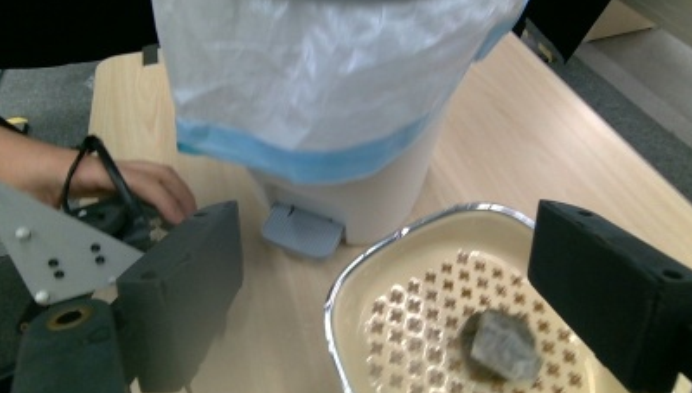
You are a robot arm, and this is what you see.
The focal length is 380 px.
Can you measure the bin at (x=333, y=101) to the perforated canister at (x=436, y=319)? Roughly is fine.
About 13 centimeters apart.
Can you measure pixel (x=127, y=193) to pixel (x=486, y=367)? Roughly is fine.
About 24 centimeters apart.
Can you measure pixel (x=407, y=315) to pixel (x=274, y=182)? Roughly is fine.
About 16 centimeters apart.
